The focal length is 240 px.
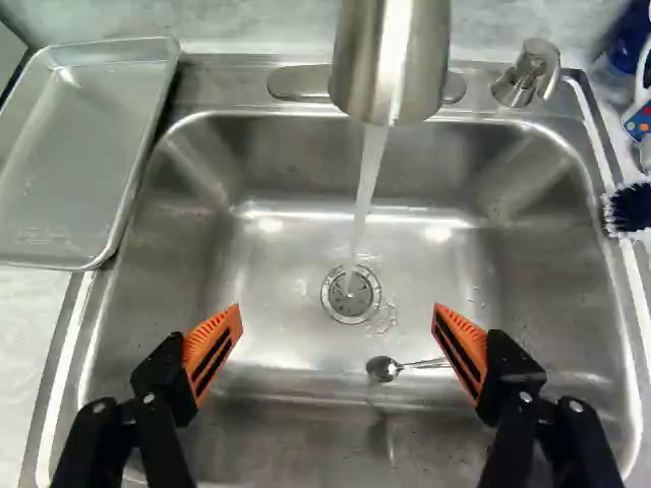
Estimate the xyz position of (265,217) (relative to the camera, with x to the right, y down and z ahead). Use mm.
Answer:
(-125, -68, 443)

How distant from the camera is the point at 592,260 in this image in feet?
0.80

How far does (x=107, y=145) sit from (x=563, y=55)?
589 mm

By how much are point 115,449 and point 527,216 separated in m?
0.44

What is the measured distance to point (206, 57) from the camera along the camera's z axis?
31.5 centimetres

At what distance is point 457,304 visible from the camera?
41.6cm

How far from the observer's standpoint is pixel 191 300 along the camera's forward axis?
0.37 m

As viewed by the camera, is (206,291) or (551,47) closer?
(551,47)

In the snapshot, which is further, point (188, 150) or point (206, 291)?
point (206, 291)

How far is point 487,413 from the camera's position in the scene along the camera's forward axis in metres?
0.11

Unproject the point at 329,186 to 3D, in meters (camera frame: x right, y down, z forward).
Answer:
(-0.008, -0.113, 0.405)

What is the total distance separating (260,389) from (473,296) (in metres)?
0.39

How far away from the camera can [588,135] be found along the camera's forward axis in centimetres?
27.2

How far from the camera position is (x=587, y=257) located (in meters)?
0.25

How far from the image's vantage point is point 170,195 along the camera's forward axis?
0.30 m

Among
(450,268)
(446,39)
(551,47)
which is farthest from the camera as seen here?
(450,268)

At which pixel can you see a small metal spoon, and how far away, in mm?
[383, 368], 406 mm

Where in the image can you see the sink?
(254, 336)

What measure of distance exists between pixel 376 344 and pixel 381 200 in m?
0.25
